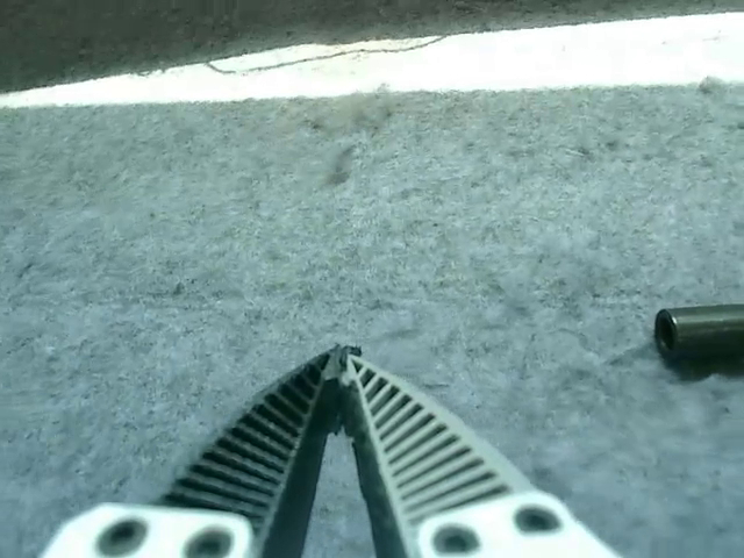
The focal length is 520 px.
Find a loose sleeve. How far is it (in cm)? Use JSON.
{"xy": [700, 331], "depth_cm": 17.7}
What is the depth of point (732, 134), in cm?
24.4
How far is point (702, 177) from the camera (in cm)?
23.2
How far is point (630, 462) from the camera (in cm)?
17.1
